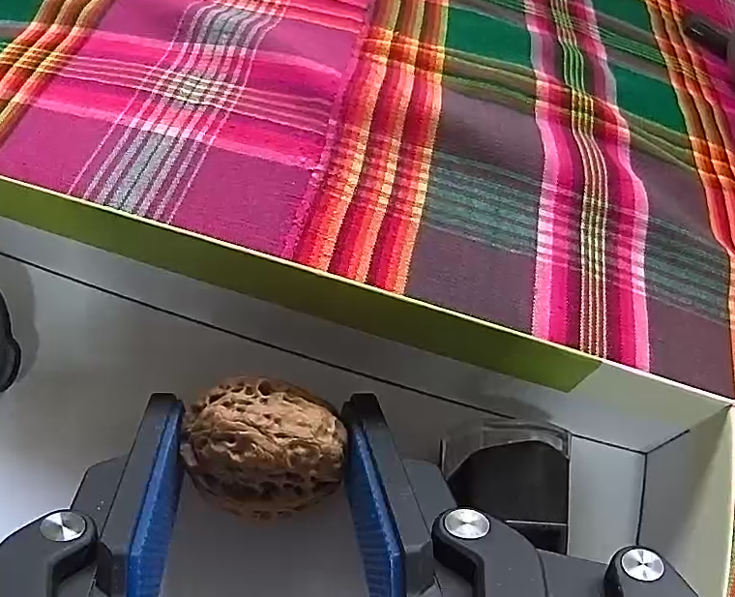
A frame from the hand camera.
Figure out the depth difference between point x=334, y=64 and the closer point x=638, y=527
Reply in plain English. The distance from the camera to point x=334, y=64 minus the distance to point x=638, y=527 comes out to 63 mm.
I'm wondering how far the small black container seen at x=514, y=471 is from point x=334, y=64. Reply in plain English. The distance of point x=334, y=64 from the small black container seen at x=514, y=471 is about 146 mm.
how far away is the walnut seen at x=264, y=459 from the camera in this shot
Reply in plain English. From the viewpoint of this photo, the walnut seen at x=264, y=459 is 102 mm away.
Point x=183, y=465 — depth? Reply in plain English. The image puts point x=183, y=465 at a depth of 110 mm.
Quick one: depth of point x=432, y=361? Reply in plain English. Relative to the camera, point x=432, y=361 sits at a depth of 125 mm.
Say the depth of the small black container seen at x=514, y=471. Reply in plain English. From where the picture was taken, the small black container seen at x=514, y=471 is about 111 mm away.
